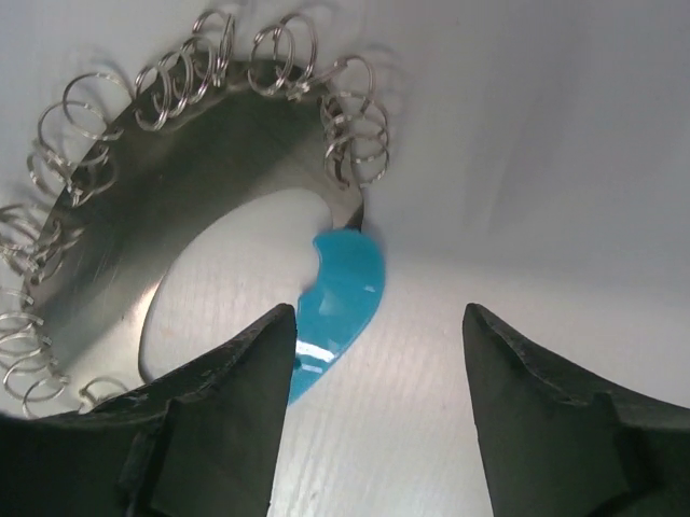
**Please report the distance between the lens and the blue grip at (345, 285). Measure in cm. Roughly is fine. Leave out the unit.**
18

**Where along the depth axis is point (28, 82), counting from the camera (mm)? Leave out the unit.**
182

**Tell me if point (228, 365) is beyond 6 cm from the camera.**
Yes.

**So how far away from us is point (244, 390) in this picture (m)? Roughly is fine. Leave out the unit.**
0.09

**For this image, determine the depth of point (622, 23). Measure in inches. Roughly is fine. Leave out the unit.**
6

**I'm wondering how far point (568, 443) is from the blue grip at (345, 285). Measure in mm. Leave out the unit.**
121

